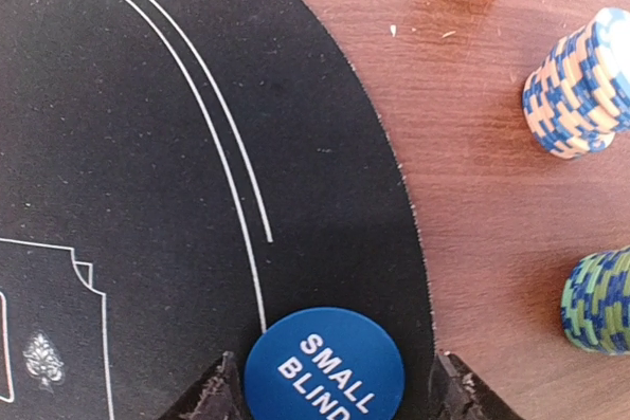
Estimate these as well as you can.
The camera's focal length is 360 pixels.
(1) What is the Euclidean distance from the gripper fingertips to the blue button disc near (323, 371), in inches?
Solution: 0.2 inches
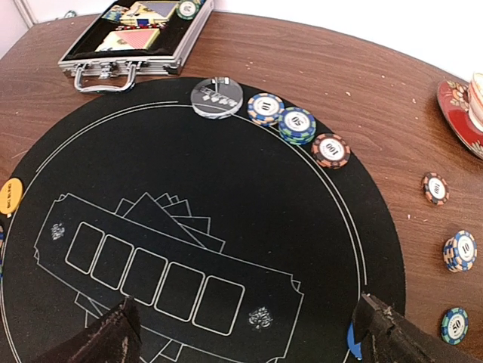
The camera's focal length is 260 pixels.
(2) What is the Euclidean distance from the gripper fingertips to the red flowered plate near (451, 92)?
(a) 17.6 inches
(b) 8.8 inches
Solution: a
